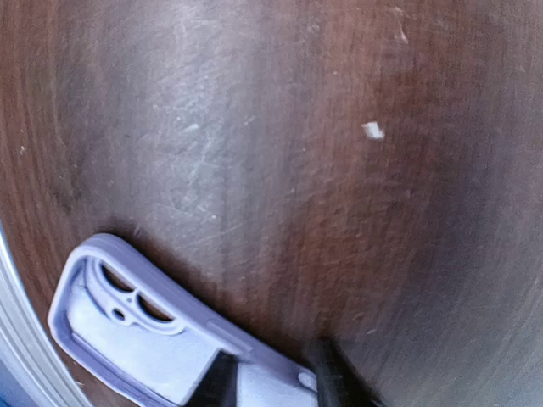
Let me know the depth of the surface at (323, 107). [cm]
6.5 cm
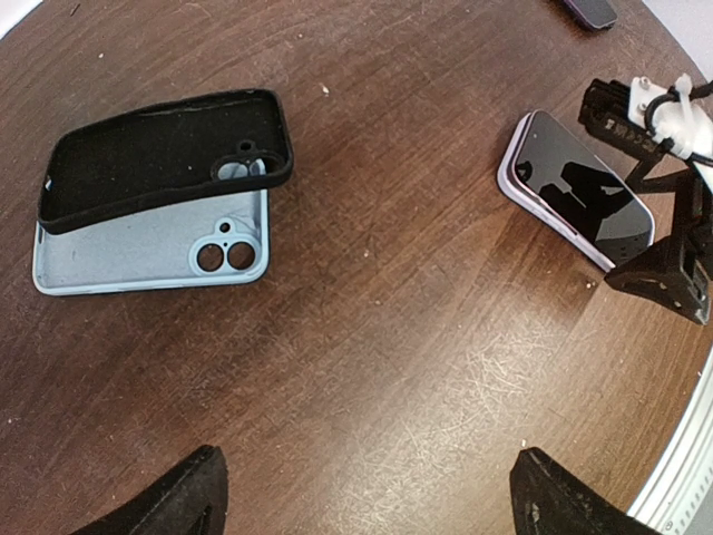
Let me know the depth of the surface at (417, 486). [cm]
20.3 cm
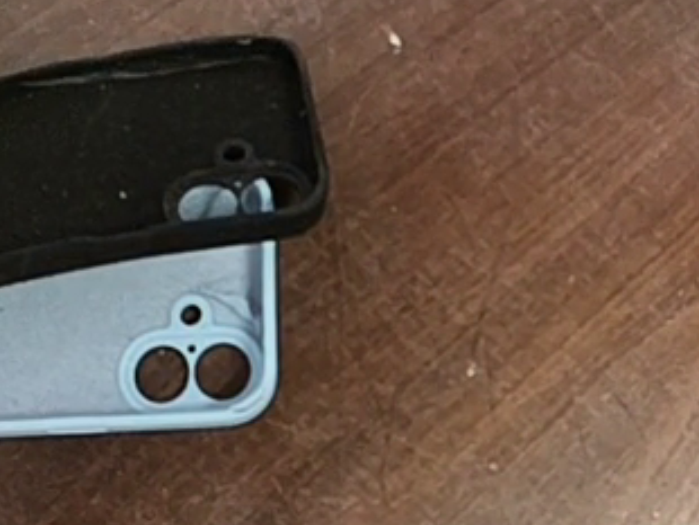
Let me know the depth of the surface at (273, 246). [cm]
21.9 cm
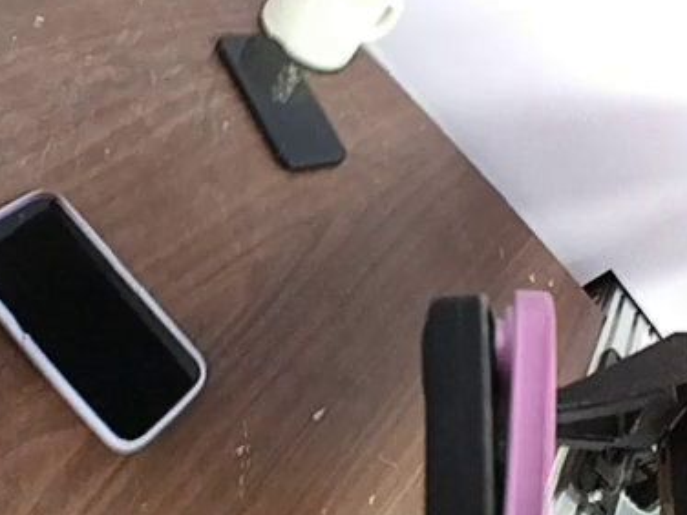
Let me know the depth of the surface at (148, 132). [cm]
42.2 cm
